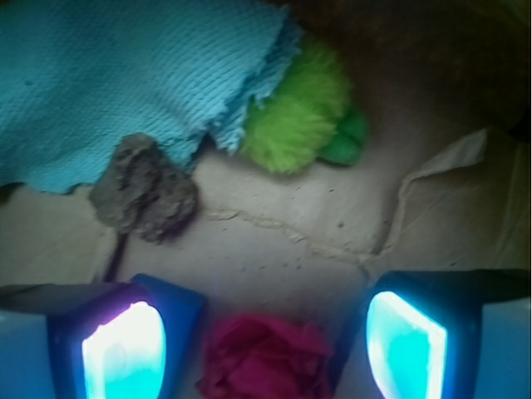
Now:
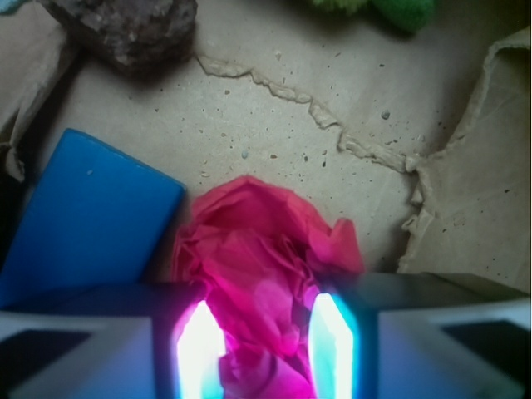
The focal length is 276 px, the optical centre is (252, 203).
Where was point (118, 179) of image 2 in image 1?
[163, 308]
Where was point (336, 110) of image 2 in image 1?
[302, 229]
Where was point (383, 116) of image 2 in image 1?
[339, 226]
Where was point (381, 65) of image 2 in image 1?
[331, 190]
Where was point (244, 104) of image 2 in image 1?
[237, 235]
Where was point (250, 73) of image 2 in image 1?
[238, 214]
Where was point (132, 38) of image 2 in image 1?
[159, 233]
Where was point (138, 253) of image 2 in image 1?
[181, 350]
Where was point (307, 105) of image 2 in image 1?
[281, 229]
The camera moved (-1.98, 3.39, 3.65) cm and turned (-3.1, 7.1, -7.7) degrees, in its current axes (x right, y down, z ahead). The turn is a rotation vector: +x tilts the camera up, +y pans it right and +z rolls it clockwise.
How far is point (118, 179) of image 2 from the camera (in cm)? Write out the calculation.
Match in image 1: (163, 308)
Lens distortion: small
With the camera's turn undone = (163, 308) rotated by (3.1, -7.1, 7.7) degrees = (113, 281)
Shift in y = 281 − 179 = 102 px
Pixels from centre = 281 − 203 = 78 px
Depth = (focal length × move down − pixels from centre × move ahead) ÷ shift = (276 × 3.39 − 78 × 3.65) ÷ 102 = (935.64 − 284.7) ÷ 102 = 650.94 ÷ 102 = 6.4 cm
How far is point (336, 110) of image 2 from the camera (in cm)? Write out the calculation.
Match in image 1: (302, 229)
Lens distortion: small
With the camera's turn undone = (302, 229) rotated by (3.1, -7.1, 7.7) degrees = (264, 218)
Shift in y = 218 − 110 = 108 px
Pixels from centre = 218 − 203 = 15 px
Depth = (focal length × move down − pixels from centre × move ahead) ÷ shift = (276 × 3.39 − 15 × 3.65) ÷ 108 = (935.64 − 54.75) ÷ 108 = 880.89 ÷ 108 = 8.2 cm
